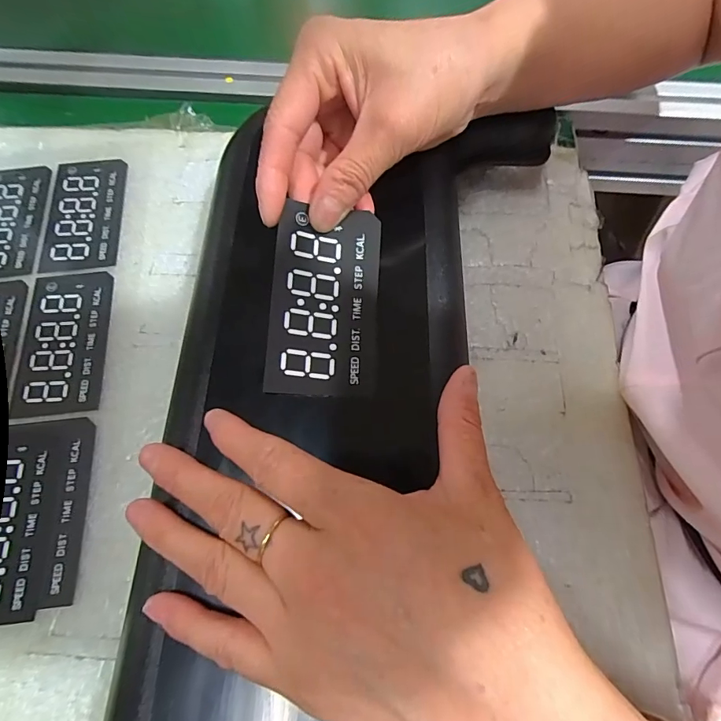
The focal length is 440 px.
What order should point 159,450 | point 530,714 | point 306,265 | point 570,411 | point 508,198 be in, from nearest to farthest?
point 530,714, point 159,450, point 306,265, point 570,411, point 508,198

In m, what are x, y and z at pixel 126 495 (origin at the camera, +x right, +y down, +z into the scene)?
(-0.120, 0.069, 0.226)

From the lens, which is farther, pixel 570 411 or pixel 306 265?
pixel 570 411

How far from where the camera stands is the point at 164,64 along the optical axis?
366 millimetres

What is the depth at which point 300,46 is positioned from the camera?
187 millimetres

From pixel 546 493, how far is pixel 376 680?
0.14 metres

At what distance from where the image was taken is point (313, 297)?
0.21 m

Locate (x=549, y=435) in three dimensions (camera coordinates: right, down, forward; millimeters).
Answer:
(101, 40, 235)

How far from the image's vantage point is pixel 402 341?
206mm

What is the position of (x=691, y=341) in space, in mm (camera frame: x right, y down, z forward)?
(132, -8, 175)

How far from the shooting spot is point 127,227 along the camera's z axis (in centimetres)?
29.2

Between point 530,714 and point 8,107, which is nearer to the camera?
point 530,714

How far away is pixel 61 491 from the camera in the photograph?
226 mm

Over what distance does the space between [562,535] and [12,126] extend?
0.47 m

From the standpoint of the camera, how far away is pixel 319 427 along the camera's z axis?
187 mm

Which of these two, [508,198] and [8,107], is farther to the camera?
[8,107]

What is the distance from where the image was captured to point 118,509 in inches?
8.84

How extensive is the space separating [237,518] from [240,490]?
0.01 meters

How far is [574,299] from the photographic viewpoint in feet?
0.88

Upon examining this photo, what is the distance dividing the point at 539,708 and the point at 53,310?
305mm

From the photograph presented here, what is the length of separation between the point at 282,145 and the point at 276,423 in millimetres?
122

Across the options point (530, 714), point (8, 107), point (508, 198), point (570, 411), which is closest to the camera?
point (530, 714)
